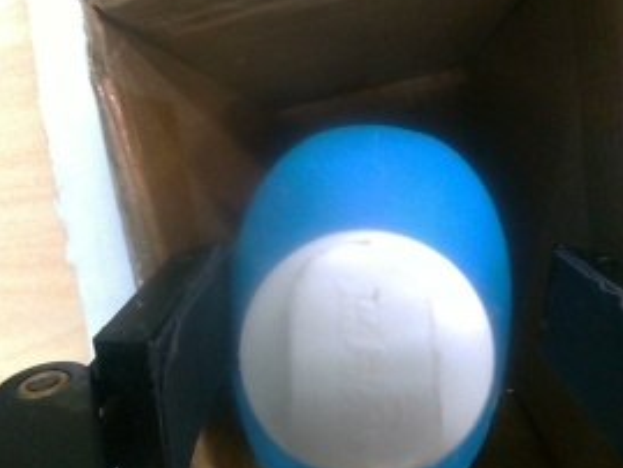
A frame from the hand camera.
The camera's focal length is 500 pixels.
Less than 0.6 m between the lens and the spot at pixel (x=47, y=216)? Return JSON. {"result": true}
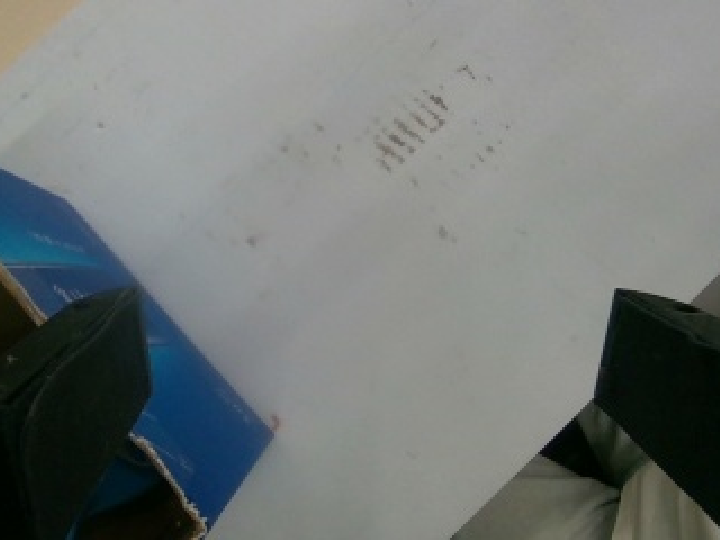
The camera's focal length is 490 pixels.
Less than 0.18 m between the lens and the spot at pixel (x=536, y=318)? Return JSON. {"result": false}
